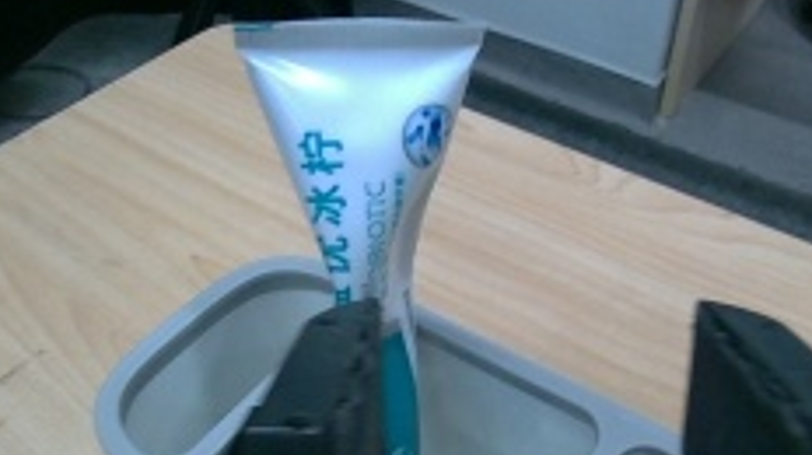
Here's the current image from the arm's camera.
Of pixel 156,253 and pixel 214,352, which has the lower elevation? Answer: Pixel 156,253
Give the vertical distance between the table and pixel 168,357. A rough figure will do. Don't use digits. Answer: Eleven centimetres
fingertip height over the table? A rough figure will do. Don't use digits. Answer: Eighteen centimetres
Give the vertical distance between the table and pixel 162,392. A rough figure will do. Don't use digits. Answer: Ten centimetres
